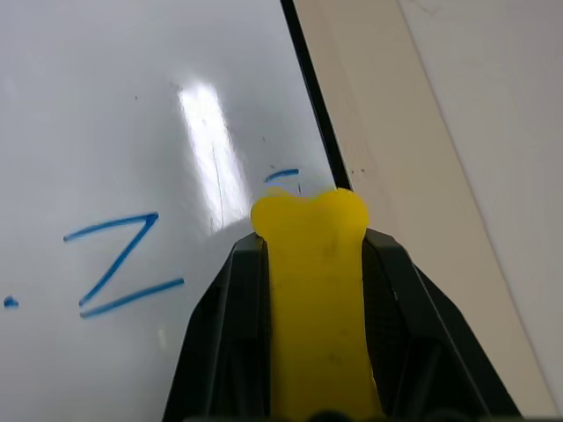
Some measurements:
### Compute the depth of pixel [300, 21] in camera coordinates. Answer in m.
0.122 metres

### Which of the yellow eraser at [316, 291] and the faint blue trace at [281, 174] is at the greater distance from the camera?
the faint blue trace

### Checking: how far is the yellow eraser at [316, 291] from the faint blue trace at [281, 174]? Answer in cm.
4.0 centimetres

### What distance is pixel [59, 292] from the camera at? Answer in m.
0.102 metres

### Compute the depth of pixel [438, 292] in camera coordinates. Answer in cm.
7.0 centimetres

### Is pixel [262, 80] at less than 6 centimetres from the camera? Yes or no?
no

